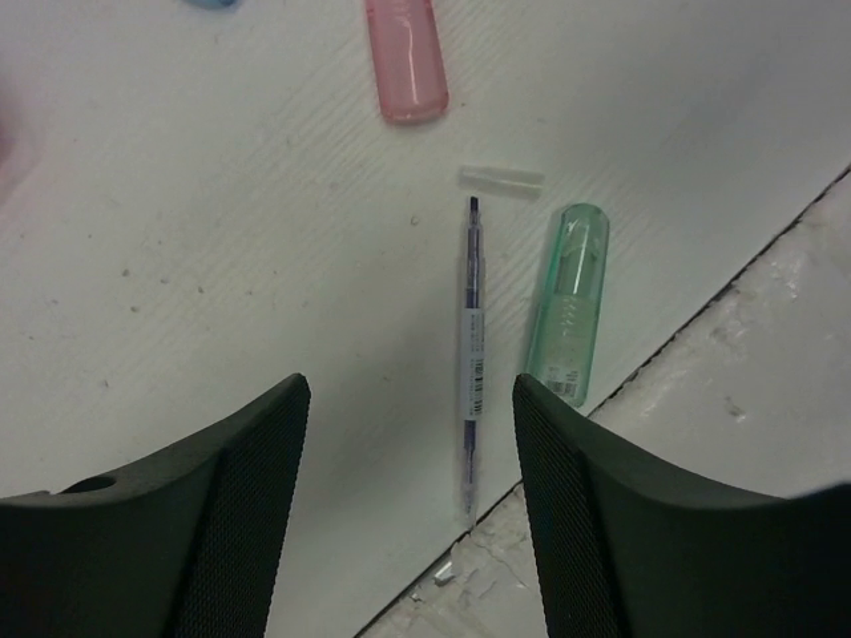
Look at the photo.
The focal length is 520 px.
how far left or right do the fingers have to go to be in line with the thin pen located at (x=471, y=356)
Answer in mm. Right: 25 millimetres
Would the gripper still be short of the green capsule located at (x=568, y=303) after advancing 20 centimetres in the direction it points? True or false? False
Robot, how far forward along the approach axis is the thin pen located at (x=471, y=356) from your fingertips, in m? Around 0.06 metres
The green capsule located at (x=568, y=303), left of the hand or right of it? Right
